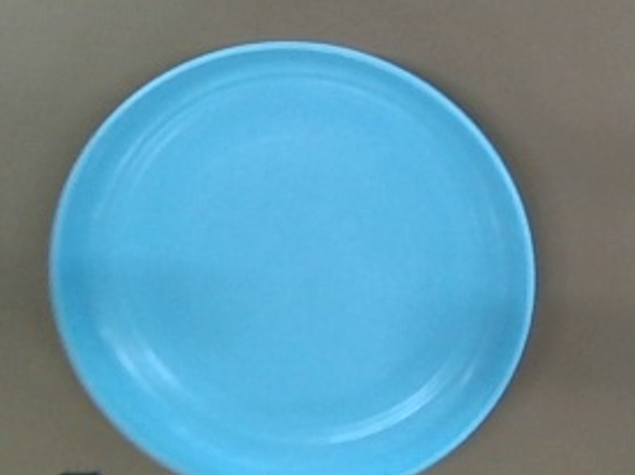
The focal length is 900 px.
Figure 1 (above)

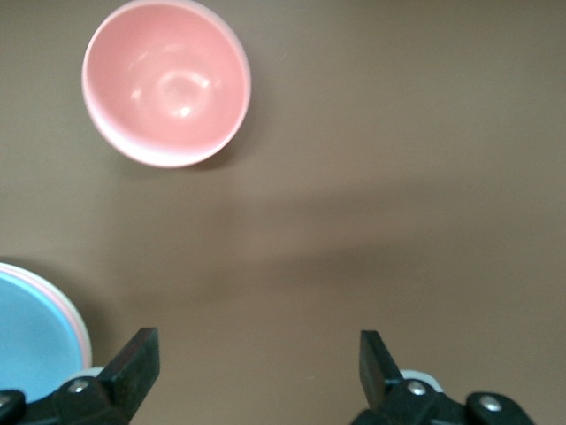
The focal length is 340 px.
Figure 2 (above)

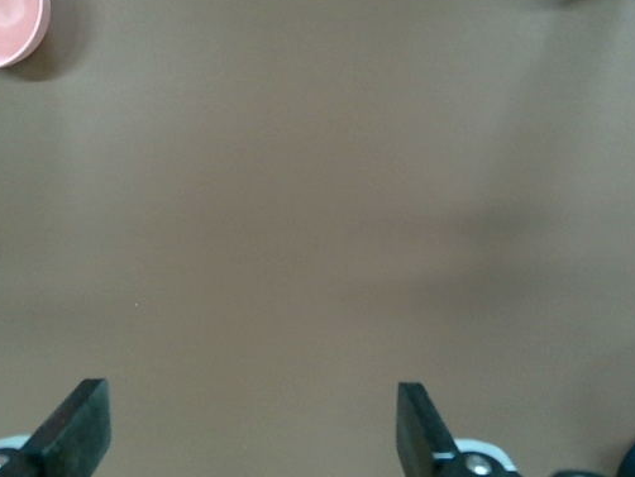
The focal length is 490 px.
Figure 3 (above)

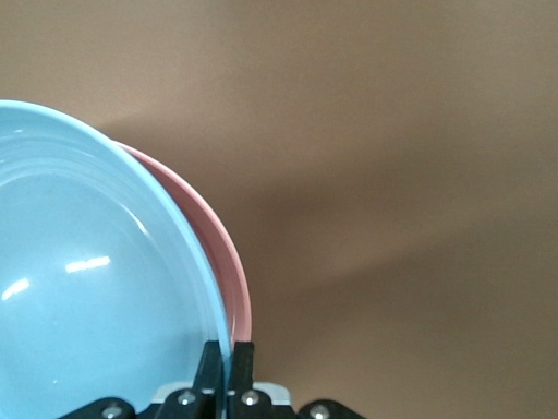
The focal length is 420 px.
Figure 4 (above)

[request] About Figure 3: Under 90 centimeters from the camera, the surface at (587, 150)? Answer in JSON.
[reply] {"estimate": true}
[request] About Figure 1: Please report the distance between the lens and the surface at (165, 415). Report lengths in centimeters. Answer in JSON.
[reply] {"estimate_cm": 41.1}
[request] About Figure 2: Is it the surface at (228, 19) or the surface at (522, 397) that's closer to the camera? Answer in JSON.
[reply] {"estimate": "surface at (228, 19)"}
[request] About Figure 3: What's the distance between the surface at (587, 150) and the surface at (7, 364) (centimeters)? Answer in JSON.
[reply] {"estimate_cm": 70.7}
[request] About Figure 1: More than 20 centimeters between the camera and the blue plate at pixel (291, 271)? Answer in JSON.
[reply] {"estimate": true}
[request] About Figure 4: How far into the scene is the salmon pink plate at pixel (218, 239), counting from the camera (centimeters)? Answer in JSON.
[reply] {"estimate_cm": 22.1}
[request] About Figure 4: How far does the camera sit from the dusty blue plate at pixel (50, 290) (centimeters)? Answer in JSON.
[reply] {"estimate_cm": 16.9}
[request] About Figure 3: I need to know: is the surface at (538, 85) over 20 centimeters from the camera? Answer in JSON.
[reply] {"estimate": true}
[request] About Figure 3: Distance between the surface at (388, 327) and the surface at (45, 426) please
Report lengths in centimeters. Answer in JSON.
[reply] {"estimate_cm": 48.3}
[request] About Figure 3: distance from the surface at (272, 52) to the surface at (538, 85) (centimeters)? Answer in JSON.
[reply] {"estimate_cm": 28.3}
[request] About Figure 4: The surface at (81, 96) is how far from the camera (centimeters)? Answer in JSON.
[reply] {"estimate_cm": 24.0}
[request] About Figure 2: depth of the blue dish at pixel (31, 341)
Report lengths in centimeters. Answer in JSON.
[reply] {"estimate_cm": 34.0}
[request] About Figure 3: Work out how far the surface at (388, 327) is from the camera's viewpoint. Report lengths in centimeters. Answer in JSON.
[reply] {"estimate_cm": 57.4}
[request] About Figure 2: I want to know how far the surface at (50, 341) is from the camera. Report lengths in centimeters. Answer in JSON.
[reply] {"estimate_cm": 33.7}
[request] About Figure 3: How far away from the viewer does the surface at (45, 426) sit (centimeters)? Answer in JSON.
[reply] {"estimate_cm": 11.8}
